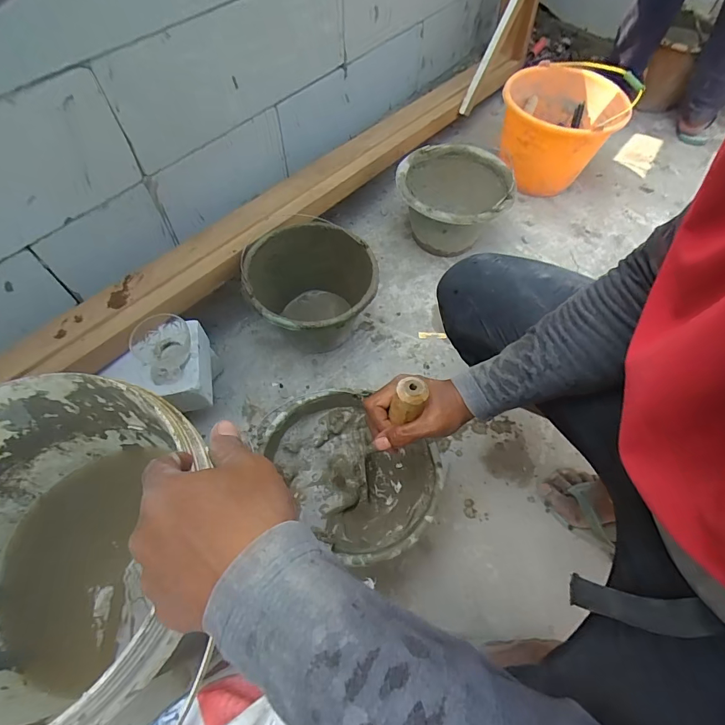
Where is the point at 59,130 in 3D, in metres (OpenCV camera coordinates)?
(-0.510, -0.390, 0.680)

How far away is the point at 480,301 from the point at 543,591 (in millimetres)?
468

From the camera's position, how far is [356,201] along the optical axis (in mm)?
1072

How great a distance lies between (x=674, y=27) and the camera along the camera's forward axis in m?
1.15

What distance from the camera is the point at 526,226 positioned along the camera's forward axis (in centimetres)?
107.3

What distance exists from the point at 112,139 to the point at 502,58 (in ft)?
3.92

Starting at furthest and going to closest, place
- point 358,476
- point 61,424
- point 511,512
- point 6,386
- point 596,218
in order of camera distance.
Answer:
point 596,218
point 511,512
point 358,476
point 61,424
point 6,386

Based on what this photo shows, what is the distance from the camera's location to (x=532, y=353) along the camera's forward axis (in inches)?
16.84

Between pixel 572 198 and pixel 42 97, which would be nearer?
pixel 42 97

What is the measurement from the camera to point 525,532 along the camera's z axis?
688 mm

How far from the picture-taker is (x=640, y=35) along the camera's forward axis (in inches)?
41.72

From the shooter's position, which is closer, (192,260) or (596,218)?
(192,260)

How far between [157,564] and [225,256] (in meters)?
0.65

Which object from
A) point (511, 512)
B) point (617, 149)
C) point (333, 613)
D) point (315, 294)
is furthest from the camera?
point (617, 149)

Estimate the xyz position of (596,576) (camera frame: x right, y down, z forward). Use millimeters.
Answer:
(373, 342, 646)

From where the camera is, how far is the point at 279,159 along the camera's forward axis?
3.596 feet

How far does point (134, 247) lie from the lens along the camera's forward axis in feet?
2.93

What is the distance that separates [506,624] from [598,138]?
1.05 m

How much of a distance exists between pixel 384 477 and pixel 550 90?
112.0 centimetres

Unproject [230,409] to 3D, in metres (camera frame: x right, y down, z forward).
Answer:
(-0.260, 0.092, 0.794)

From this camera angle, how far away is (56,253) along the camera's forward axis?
0.78m

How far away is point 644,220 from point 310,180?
3.017 ft

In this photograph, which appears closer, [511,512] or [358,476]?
[358,476]
